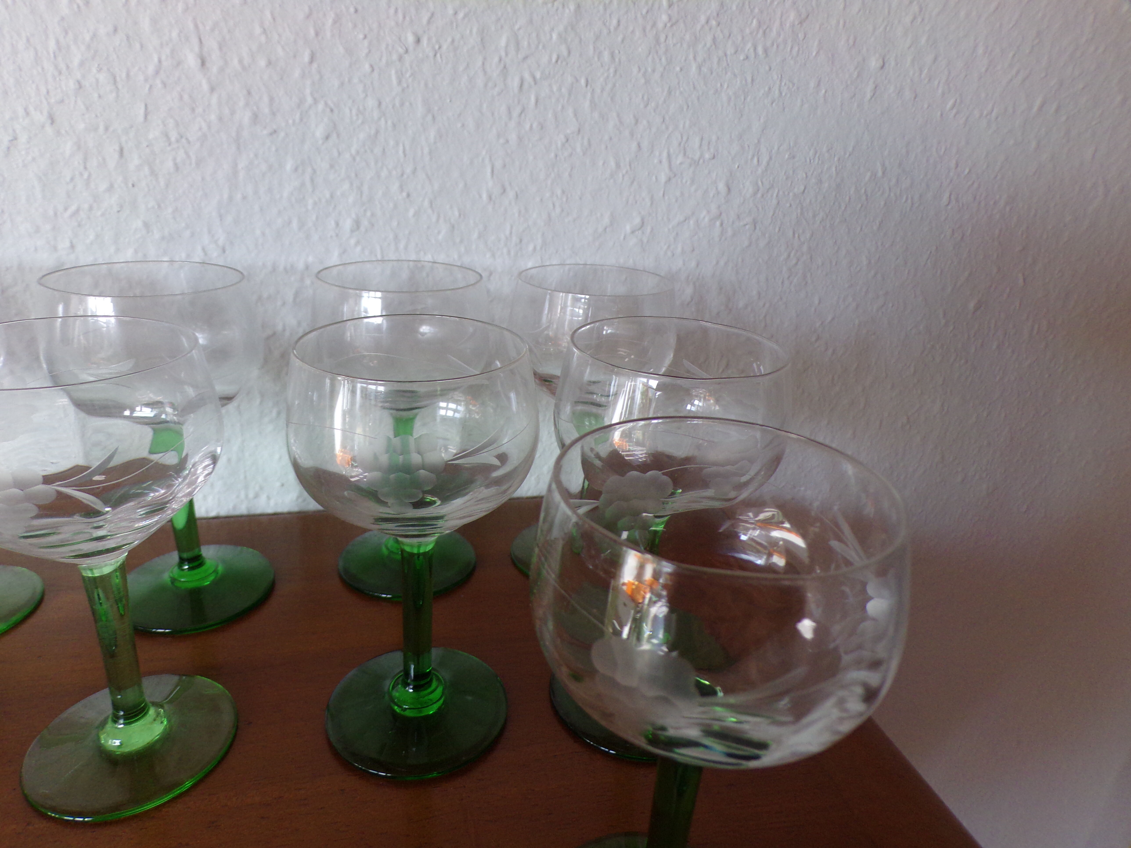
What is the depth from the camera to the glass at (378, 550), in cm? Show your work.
Opposite edges: (395, 259), (395, 600)
True size across the view ≈ 15.2 cm
Size in pixels = 600 - 259 = 341 px
Focal length ≈ 780 px
Depth = focal length * true size / size in pixels = 780 * 15.2 / 341 = 34.8 cm
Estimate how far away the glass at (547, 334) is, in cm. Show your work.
Opposite edges: (669, 281), (513, 561)
True size across the view ≈ 14.8 cm
Size in pixels = sqrt((669 - 513)^2 + (561 - 281)^2) = 321 px
Depth = focal length * true size / size in pixels = 780 * 14.8 / 321 = 36.0 cm
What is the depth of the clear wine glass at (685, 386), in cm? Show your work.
Opposite edges: (696, 318), (588, 742)
True size across the view ≈ 15.1 cm
Size in pixels = sqrt((696 - 588)^2 + (742 - 318)^2) = 438 px
Depth = focal length * true size / size in pixels = 780 * 15.1 / 438 = 26.9 cm
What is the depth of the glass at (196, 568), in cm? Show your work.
Opposite edges: (128, 262), (226, 623)
True size across the view ≈ 15.3 cm
Size in pixels = sqrt((226 - 128)^2 + (623 - 262)^2) = 374 px
Depth = focal length * true size / size in pixels = 780 * 15.3 / 374 = 31.9 cm
